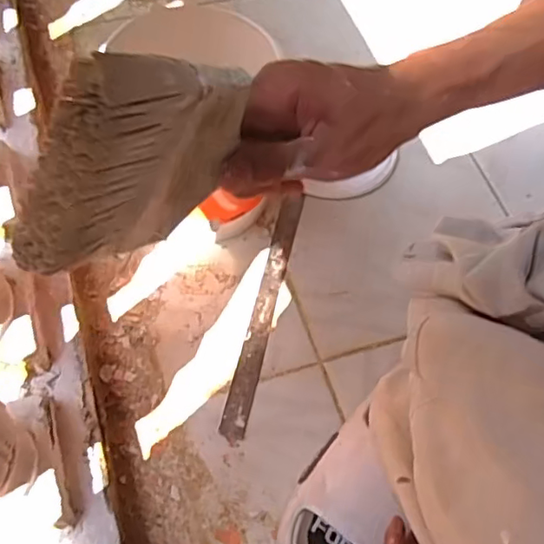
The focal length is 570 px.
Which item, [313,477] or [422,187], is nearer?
[313,477]

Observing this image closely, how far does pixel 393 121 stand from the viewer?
31.7 centimetres

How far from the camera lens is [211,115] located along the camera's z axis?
25.1 centimetres

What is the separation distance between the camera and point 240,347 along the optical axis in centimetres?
62.9

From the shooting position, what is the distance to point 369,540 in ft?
1.52

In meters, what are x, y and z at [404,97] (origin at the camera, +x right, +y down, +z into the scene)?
(0.072, -0.093, 0.320)

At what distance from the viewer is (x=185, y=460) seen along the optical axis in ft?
1.83

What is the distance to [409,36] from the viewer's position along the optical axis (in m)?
1.82

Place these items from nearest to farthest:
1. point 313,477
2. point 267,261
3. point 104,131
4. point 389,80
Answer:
point 104,131
point 389,80
point 313,477
point 267,261

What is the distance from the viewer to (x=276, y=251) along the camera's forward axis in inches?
27.08

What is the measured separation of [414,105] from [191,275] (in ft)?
1.30

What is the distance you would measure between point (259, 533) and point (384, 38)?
1650 millimetres

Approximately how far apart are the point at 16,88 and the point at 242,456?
535 millimetres

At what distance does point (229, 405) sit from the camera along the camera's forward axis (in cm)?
58.4

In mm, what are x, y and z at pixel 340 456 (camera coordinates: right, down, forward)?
(62, 168, 509)

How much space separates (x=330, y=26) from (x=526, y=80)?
623 millimetres

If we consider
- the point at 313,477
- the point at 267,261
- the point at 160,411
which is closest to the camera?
the point at 313,477

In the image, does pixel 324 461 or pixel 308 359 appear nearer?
pixel 324 461

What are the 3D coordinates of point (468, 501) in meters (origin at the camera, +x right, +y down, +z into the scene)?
(0.057, 0.067, 0.163)

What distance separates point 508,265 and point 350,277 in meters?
0.53

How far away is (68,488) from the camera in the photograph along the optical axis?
490mm

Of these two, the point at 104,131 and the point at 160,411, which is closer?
the point at 104,131

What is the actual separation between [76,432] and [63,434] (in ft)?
0.04
